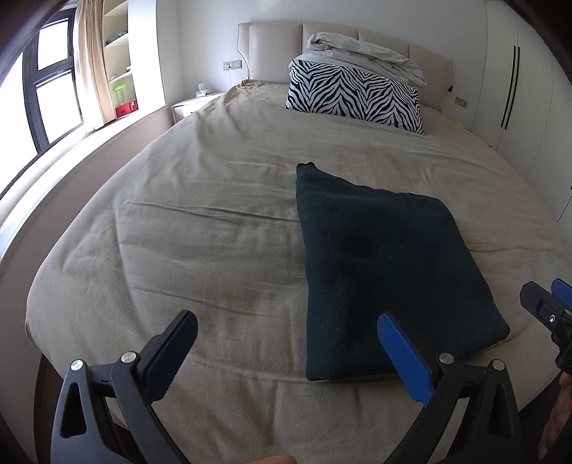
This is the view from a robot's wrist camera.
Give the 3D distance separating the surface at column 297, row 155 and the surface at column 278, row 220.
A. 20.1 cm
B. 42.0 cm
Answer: A
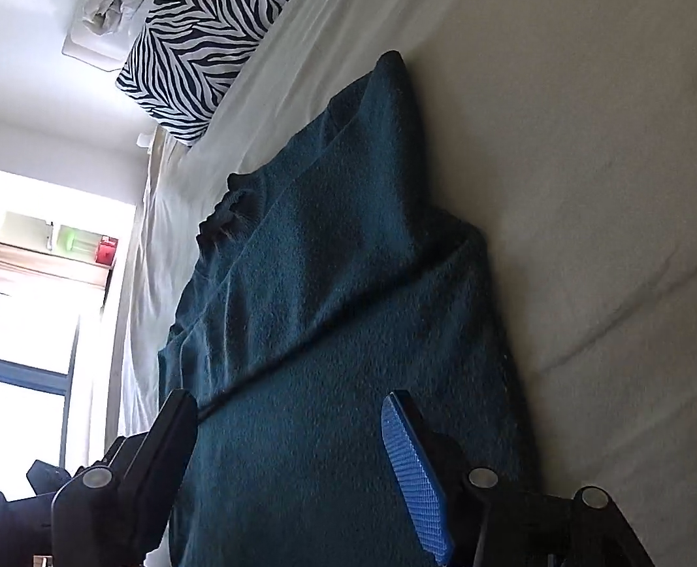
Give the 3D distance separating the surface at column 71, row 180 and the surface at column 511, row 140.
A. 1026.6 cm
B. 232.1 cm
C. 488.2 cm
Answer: B
